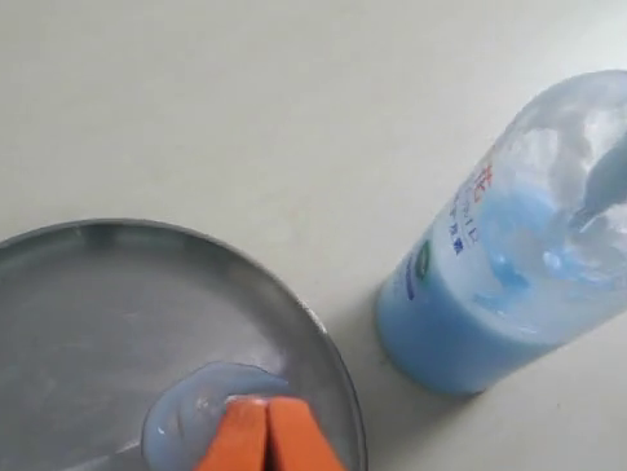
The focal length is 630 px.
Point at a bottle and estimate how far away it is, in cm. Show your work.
Pixel: (559, 233)
Edge pixels: (499, 140), (600, 322)
Apparent size = √((600 - 499)² + (322 - 140)²) = 208 px
Physical size ≈ 8.3 cm
Depth = focal length × physical size / apparent size = 630 × 8.3 / 208 = 25.1 cm
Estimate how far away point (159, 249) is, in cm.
36.7
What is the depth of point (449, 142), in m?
0.436
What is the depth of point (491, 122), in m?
0.449
